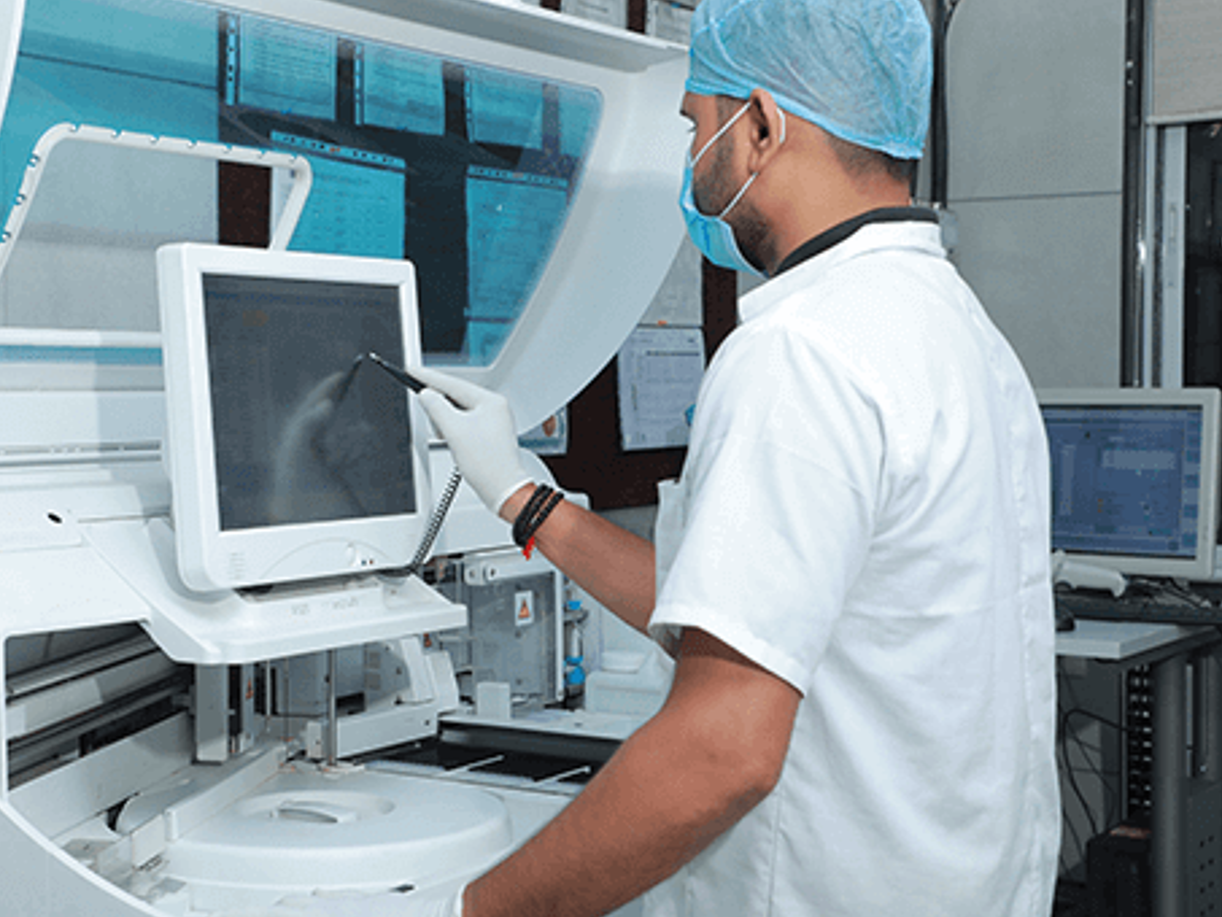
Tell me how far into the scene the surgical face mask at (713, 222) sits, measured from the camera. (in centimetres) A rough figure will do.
228 centimetres
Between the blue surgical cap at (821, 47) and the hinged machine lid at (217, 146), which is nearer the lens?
the blue surgical cap
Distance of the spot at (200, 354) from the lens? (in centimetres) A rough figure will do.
226 centimetres
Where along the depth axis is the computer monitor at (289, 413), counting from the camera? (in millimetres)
2365 millimetres
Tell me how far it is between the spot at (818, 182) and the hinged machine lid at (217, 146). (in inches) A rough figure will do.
27 inches
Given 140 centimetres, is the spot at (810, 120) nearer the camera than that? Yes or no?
no
